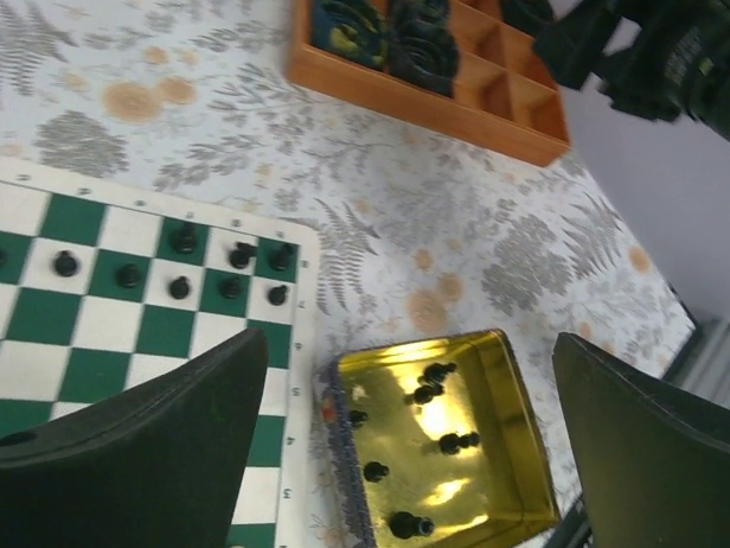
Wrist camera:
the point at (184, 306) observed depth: 39.9 cm.
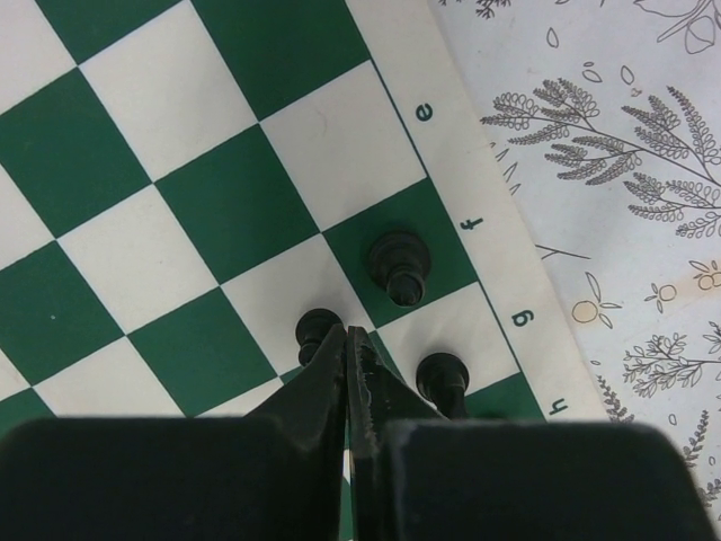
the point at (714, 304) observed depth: 16.4 cm.
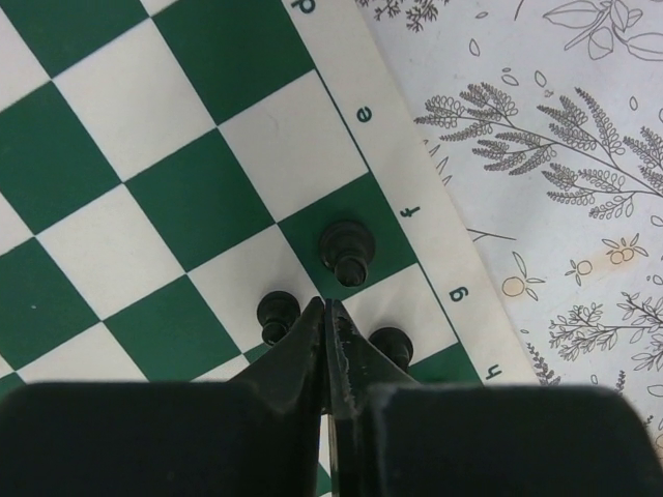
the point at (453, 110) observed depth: 15.0 cm.
